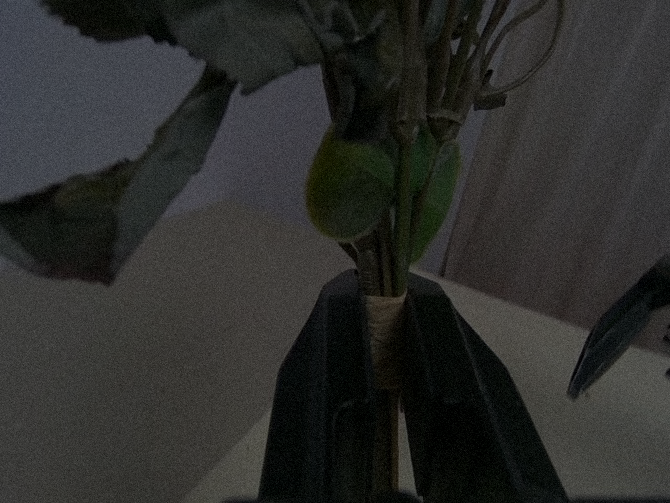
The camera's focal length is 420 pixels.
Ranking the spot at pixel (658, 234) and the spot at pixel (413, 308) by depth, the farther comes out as the spot at pixel (658, 234).
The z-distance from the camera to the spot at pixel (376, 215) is 0.08 m.
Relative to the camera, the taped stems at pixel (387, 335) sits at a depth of 0.08 m.
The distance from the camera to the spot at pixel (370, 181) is 0.07 m.
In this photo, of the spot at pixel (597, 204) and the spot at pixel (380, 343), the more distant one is the spot at pixel (597, 204).
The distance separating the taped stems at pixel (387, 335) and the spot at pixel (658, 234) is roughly 1.20 m.
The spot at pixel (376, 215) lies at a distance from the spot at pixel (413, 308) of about 0.02 m.
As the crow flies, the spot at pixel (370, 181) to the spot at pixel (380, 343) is 0.03 m.
